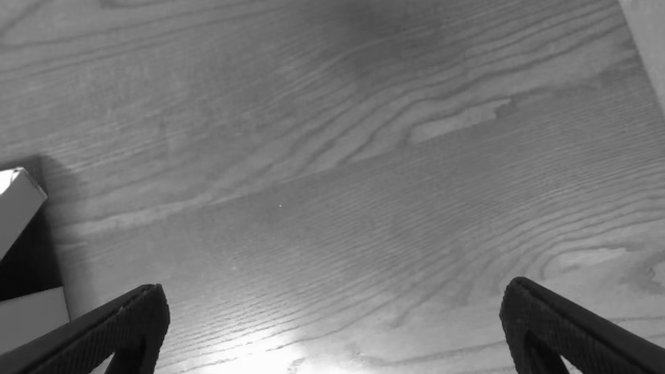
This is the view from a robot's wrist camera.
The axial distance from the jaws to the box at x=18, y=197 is 21.9 centimetres.
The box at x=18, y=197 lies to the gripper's left.
